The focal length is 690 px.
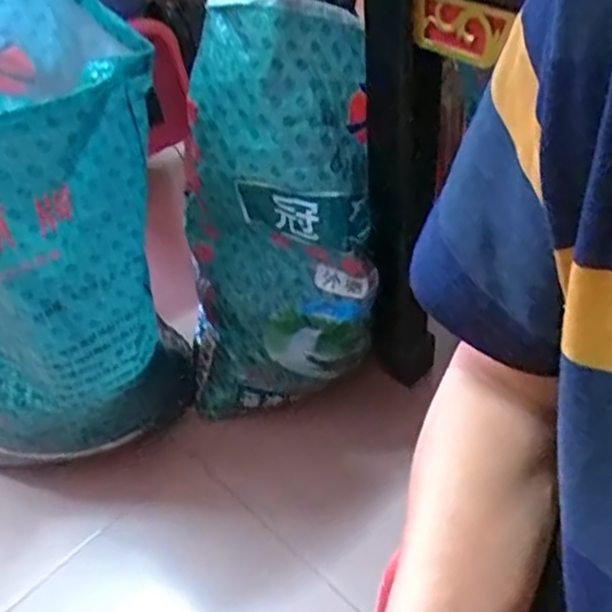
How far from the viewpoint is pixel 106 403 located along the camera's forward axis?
0.871m

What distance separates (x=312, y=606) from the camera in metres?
0.887

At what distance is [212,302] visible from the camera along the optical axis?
94.6 centimetres

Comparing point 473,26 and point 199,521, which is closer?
point 473,26

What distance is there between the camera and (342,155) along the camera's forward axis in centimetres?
75.2

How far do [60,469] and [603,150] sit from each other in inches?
37.08

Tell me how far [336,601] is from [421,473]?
1.946 feet

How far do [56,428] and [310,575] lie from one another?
37.8cm

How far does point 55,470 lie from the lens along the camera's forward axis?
100.3cm

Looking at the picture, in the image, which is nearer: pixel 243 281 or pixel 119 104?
pixel 119 104

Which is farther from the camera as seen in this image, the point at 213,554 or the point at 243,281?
the point at 213,554

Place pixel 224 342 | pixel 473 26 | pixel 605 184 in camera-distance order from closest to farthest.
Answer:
pixel 605 184
pixel 473 26
pixel 224 342

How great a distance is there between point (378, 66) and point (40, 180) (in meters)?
0.371

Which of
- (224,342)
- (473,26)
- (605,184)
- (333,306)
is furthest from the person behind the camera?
(224,342)

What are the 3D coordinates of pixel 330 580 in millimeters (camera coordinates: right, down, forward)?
(31, 359, 903)

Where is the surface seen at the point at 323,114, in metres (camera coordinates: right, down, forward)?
(0.018, -0.202, 0.726)

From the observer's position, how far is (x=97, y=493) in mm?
1032

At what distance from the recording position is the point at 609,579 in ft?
0.976

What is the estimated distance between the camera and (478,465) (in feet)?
1.215

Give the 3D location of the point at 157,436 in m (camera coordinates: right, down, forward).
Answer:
(-0.231, 0.202, 1.069)

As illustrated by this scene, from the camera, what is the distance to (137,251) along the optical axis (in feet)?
2.490

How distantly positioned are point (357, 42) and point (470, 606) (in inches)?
22.94

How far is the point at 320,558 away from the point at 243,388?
25.4 cm
